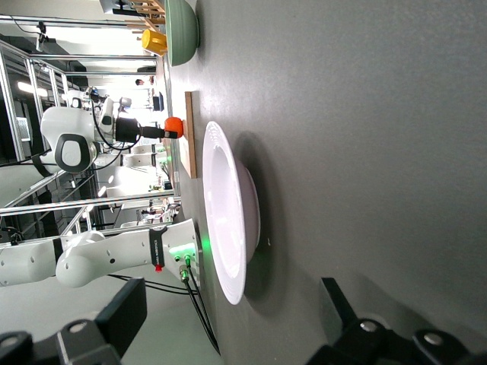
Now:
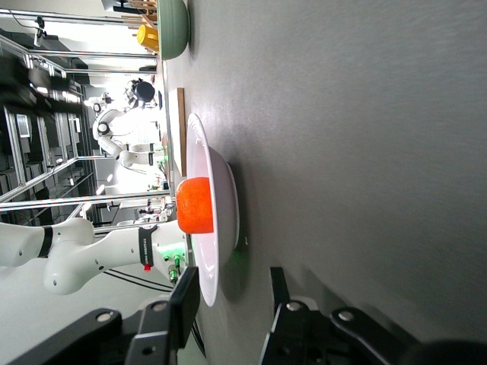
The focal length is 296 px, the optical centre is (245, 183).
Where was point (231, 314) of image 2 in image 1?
[251, 311]
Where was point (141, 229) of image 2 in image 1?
[151, 230]
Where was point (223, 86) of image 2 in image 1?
[240, 94]
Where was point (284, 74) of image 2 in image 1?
[311, 89]
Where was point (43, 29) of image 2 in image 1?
[45, 34]
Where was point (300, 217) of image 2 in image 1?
[330, 221]
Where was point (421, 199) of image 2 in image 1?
[454, 208]
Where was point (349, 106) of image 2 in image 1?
[382, 124]
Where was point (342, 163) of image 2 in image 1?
[375, 173]
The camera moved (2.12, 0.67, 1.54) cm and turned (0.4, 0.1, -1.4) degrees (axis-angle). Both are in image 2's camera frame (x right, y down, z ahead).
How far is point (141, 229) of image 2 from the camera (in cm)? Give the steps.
In image 1: (151, 230)
Lens distortion: small
With the camera's turn undone = (151, 230) rotated by (-0.4, -0.1, 1.4) degrees = (149, 230)
Parallax in x = 149 - 141 = 8 px, too small to triangulate
Estimated depth ~ 89.5 cm
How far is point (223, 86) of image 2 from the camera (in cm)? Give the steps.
In image 1: (240, 94)
Lens distortion: small
With the camera's turn undone = (240, 94) rotated by (-0.4, -0.1, 1.4) degrees = (242, 96)
Parallax in x = 242 - 223 = 19 px
Pixels from centre = 242 - 245 = -3 px
Depth = (focal length * move right - pixels from centre * move ahead) / parallax = (296 * 2.12 - (-3) * 1.54) / 19 = (627.52 - (-4.62)) / 19 = 632.14 / 19 = 33.3 cm
